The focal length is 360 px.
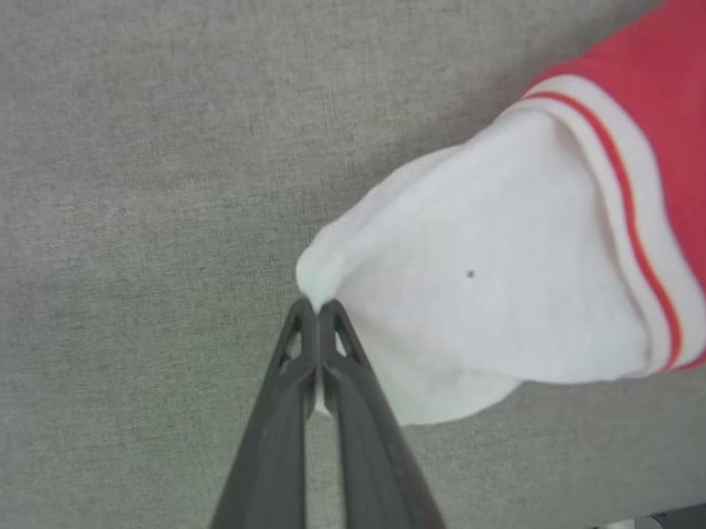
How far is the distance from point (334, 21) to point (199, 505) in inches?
7.65

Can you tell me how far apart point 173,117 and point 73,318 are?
3.37 inches

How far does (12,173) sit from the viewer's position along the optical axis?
123 mm

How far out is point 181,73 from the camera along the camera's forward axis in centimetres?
12.6

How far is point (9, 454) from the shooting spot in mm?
130

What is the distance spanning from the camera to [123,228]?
0.414ft

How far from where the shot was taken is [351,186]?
5.18 inches

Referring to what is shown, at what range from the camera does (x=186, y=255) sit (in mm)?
128

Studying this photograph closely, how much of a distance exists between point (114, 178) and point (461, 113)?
0.130 metres

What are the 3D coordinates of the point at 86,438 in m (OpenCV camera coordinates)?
(-0.105, 0.069, 0.132)

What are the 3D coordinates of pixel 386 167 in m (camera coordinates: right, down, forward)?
(0.012, -0.035, 0.132)

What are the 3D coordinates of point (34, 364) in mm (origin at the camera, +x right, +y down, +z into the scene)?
(-123, 39, 128)

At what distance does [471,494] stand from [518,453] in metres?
0.025

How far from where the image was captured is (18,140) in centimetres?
12.4

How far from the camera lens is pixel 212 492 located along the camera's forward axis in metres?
0.139

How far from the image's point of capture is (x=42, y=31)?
0.125 meters

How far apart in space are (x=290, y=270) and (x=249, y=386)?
47mm

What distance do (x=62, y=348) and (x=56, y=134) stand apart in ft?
0.270
